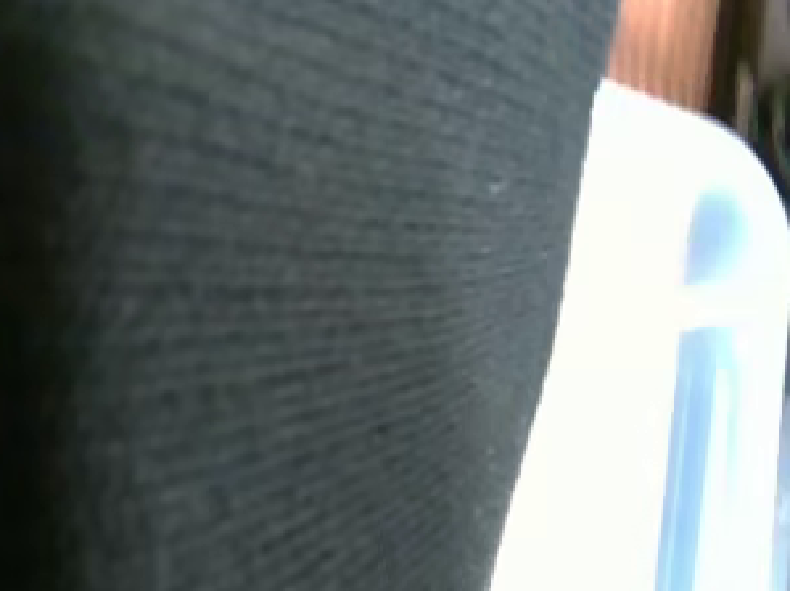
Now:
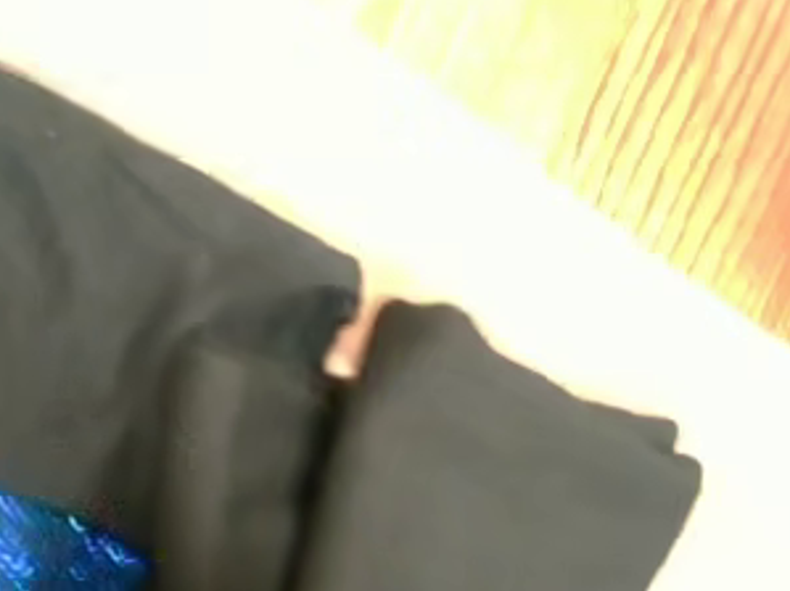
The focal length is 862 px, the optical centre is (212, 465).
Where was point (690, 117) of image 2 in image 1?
out of view
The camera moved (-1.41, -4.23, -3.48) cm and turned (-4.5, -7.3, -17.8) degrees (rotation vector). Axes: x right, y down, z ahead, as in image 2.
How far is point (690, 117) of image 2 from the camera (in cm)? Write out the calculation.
In image 1: out of view, so can't triangulate
Depth by eye ~ 32.9 cm
